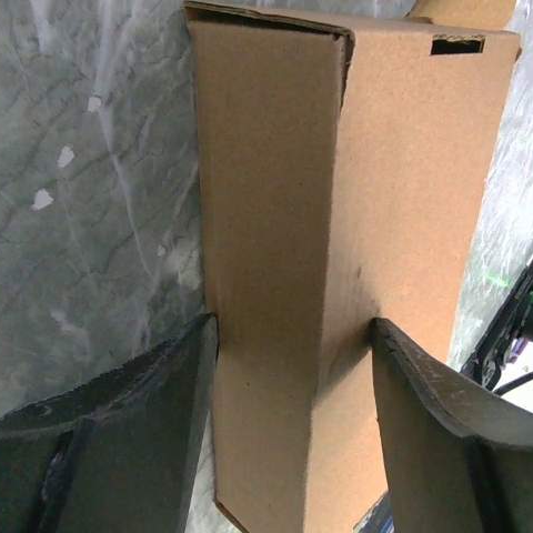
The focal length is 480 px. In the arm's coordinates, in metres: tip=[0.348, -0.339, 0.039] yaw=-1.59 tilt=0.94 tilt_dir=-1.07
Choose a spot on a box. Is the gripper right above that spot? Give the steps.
Box: at (350, 104)
Going straight down, the gripper lands at: (292, 325)
Offset right in the picture: about -0.011 m (as if seen from straight overhead; perspective puts the point's pixel right of the landing spot)
Offset up in the picture: about 0.070 m
Picture right, in the arm's axes = (cos(yaw), sin(yaw)) = (cos(-1.59), sin(-1.59)) = (-0.019, -1.000)
Picture up, in the arm's axes = (-sin(yaw), cos(yaw)) = (1.000, -0.019)
Move = offset right * picture right + offset up * picture up = -0.011 * (-0.019, -1.000) + 0.070 * (1.000, -0.019) = (0.070, 0.010) m
New position = tip + move = (0.348, -0.339) + (0.070, 0.010) = (0.418, -0.329) m
Length of the move = sqrt(0.070^2 + 0.010^2) = 0.071 m
Lined up (within 0.02 m)? 0.071 >= 0.02, so no
